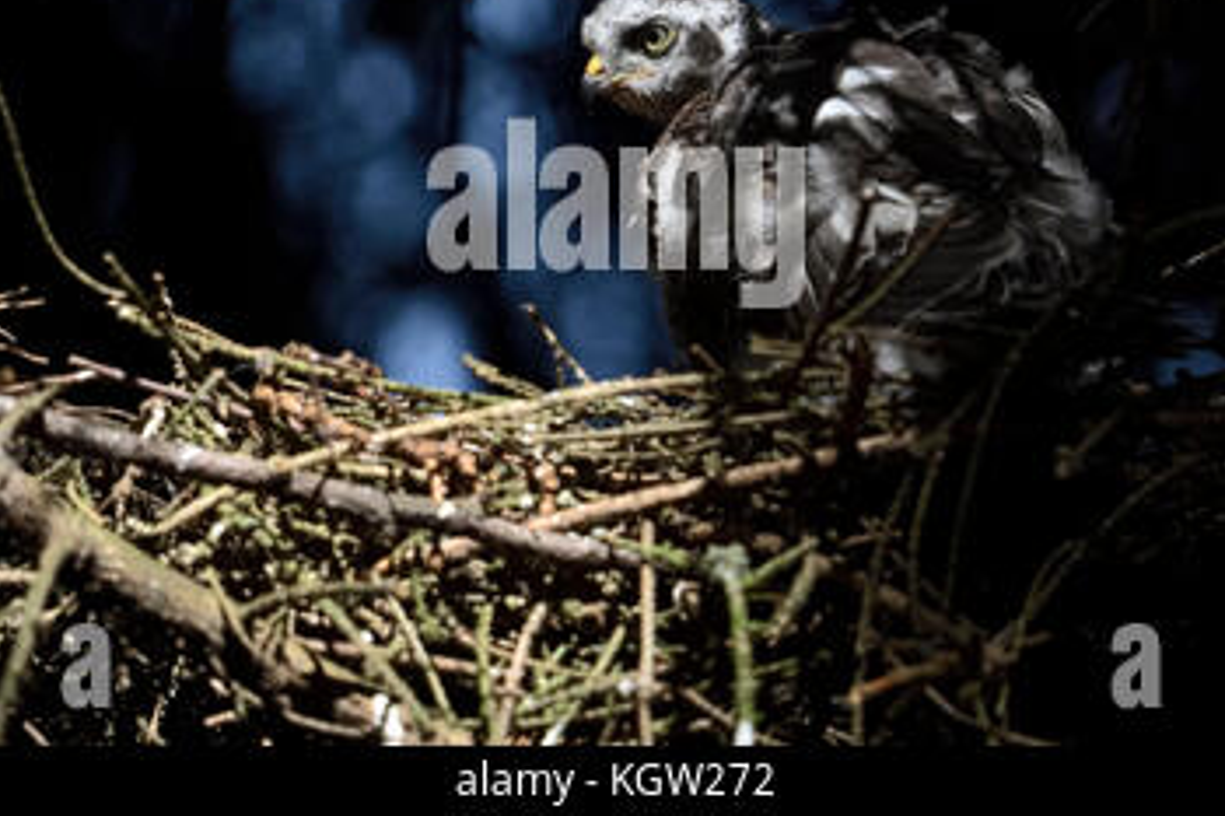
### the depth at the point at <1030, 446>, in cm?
The point at <1030, 446> is at a depth of 73 centimetres.

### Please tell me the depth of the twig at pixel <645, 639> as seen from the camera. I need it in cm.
The twig at pixel <645, 639> is at a depth of 71 centimetres.

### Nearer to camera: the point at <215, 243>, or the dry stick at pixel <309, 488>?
Of the point at <215, 243> and the dry stick at pixel <309, 488>, the camera is closer to the dry stick at pixel <309, 488>.

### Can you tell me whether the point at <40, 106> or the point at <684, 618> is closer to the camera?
Checking the point at <40, 106> against the point at <684, 618>, the one with less depth is the point at <684, 618>.

